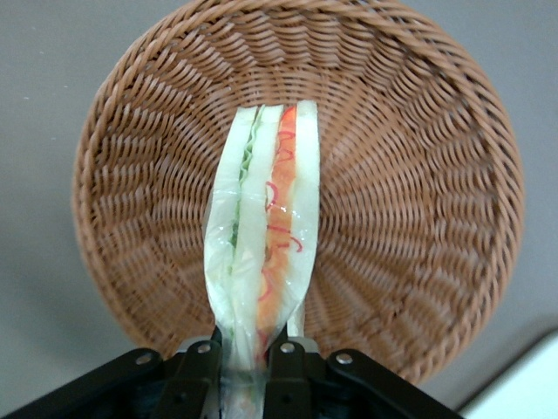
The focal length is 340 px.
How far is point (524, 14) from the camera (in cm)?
22.7
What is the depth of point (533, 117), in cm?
24.2
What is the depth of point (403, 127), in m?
0.240
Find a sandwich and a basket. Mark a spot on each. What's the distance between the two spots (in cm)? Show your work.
Sandwich: at (261, 262), depth ≈ 14.3 cm
Basket: at (418, 175), depth ≈ 24.6 cm
Difference in the image plane ≈ 11.9 cm
Depth difference = 24.6 - 14.3 = 10.3 cm
Total distance = √(difference in the image plane² + depth difference²) = √(11.9² + 10.3²) = 15.7 cm
